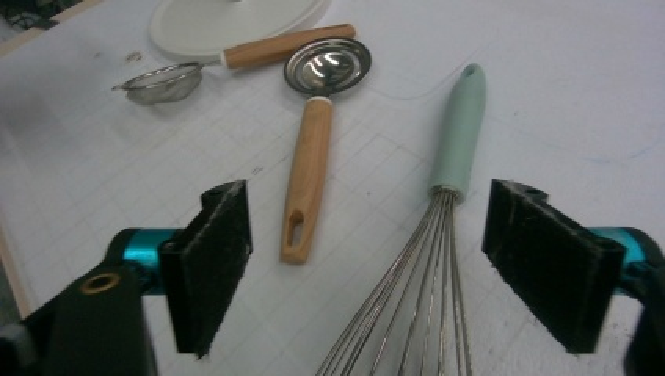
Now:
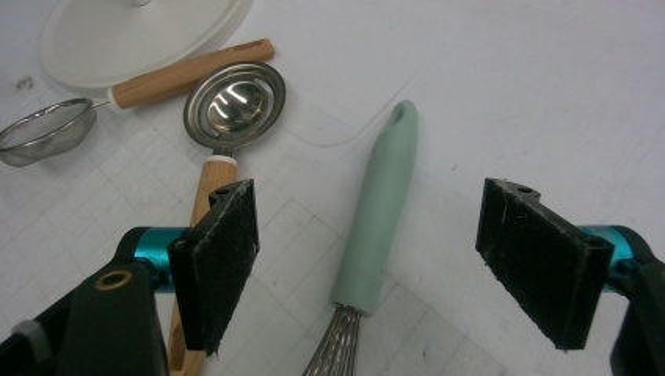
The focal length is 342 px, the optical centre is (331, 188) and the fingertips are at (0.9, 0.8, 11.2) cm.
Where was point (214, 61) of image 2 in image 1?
[308, 36]
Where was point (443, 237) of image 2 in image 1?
[511, 160]
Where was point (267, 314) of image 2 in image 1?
[364, 215]
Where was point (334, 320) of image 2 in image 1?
[428, 211]
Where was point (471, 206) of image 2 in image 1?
[532, 139]
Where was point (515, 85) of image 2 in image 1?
[562, 58]
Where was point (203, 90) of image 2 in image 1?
[299, 56]
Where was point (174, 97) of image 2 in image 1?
[269, 65]
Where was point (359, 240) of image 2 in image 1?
[449, 148]
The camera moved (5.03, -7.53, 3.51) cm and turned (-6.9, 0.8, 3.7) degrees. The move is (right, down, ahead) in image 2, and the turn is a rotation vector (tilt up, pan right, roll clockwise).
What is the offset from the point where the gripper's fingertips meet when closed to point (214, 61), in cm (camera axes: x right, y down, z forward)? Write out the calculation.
In image 1: (308, 36)
Lens distortion: small
With the camera's turn undone = (308, 36) rotated by (6.9, -0.8, -3.7) degrees = (290, -14)
Parallax in x = 290 − 214 = 76 px
Pixels from centre = 290 − 331 = -41 px
Depth = (focal length × move right − pixels from centre × move ahead) / parallax = (342 × 5.03 − (-41) × 3.51) / 76 = (1720.26 − (-143.91)) / 76 = 1864.17 / 76 = 24.5 cm
Right of the camera ≈ -8.5 cm
Down from the camera ≈ -9.2 cm
From the fingertips = (right, down, depth) − fingertips = (-8.5, -9.2, 24.5) − (0.9, 0.8, 11.2) = (-9.4, -10.0, 13.3) cm
If I closed now, would that point be between the fingertips? no
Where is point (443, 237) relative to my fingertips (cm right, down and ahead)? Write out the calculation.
In image 1: (511, 160)
Lens distortion: small
With the camera's turn undone = (511, 160) rotated by (6.9, -0.8, -3.7) degrees = (505, 107)
Parallax in y = 107 − 237 = -130 px
Pixels from centre = 107 − 188 = -81 px
Depth = (focal length × move down − pixels from centre × move ahead) / parallax = (342 × (-7.53) − (-81) × 3.51) / (-130) = (-2575.26 − (-284.31)) / (-130) = -2290.95 / (-130) = 17.6 cm
Right of the camera = (x − centre x) × depth / focal length = (443 − 331) × 17.6 / 342 = 5.8 cm
Down from the camera = (y − centre y) × depth / focal length = (237 − 188) × 17.6 / 342 = 2.5 cm
From the fingertips = (right, down, depth) − fingertips = (5.8, 2.5, 17.6) − (0.9, 0.8, 11.2) = (4.9, 1.7, 6.4) cm
If I closed now, would that point be between the fingertips? no
